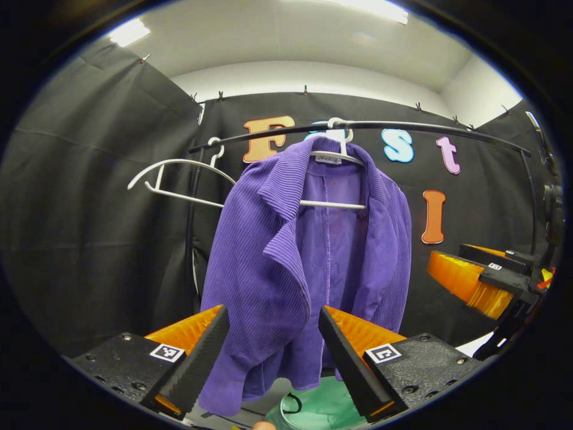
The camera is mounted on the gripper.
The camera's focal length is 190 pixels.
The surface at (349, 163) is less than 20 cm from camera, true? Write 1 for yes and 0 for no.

0

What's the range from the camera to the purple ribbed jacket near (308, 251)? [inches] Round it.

roughly 11 in

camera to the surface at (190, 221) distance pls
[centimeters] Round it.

roughly 41 cm

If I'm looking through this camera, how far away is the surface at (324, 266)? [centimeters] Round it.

roughly 29 cm

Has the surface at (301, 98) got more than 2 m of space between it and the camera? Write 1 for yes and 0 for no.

0

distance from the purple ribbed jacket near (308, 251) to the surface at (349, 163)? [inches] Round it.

roughly 8 in

